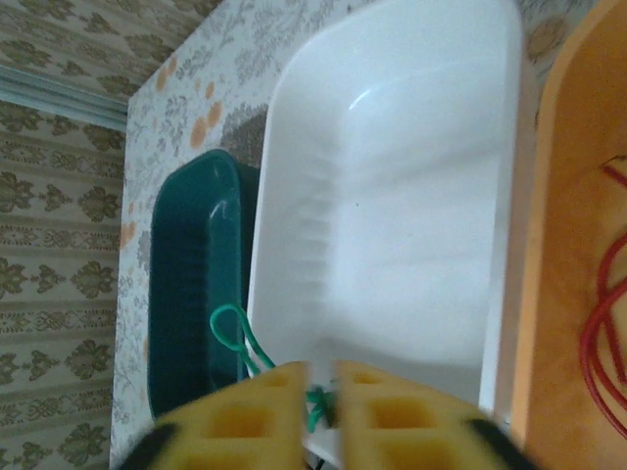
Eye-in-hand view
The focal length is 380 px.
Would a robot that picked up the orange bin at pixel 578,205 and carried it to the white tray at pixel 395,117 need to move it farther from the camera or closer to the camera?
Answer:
Farther.
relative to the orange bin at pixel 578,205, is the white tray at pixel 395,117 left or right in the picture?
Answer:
Left.
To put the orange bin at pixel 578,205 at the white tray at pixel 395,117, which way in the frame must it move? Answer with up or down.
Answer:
Up.
